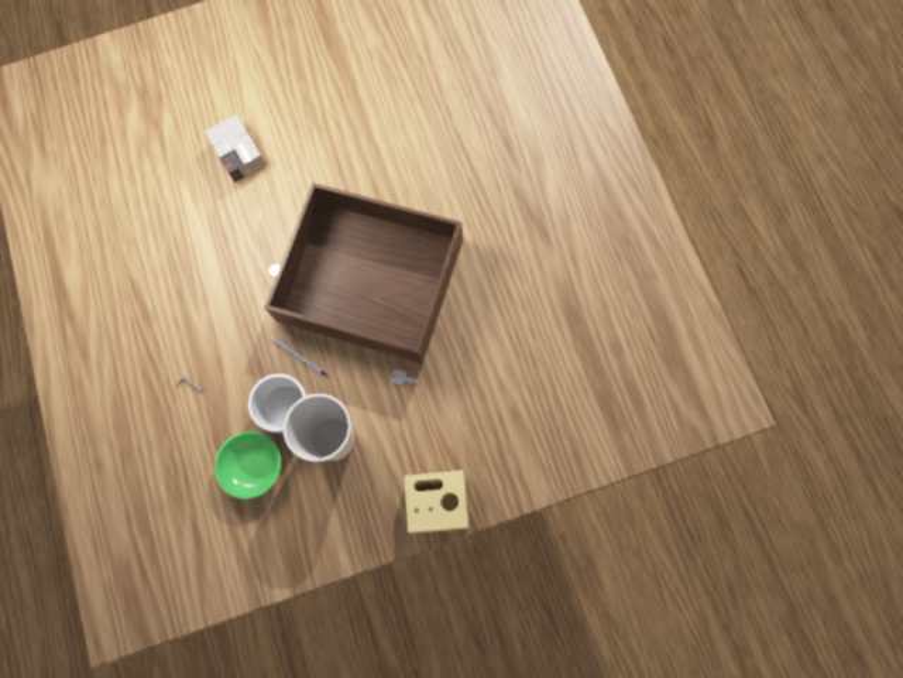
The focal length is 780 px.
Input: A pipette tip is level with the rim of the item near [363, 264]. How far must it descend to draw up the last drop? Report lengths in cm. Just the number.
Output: 6
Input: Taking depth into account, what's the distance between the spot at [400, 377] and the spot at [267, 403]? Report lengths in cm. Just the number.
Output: 20
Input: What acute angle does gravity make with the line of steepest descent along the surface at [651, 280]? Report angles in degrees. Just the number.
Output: 90
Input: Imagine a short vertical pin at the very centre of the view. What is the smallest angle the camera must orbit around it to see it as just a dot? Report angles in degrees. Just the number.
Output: 16
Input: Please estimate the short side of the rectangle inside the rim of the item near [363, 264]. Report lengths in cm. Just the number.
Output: 19
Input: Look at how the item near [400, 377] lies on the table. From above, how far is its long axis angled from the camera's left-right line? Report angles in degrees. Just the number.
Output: 16
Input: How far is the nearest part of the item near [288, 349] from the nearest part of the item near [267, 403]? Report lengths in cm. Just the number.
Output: 3
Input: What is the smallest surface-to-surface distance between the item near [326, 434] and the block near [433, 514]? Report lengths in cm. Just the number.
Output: 9
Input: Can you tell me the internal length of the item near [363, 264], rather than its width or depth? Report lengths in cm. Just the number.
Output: 22
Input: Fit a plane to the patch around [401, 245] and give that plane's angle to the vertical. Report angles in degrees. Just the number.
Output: 90
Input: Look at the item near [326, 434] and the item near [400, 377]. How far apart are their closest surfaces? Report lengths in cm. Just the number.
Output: 9
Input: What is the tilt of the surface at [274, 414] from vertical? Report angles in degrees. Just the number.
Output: 89
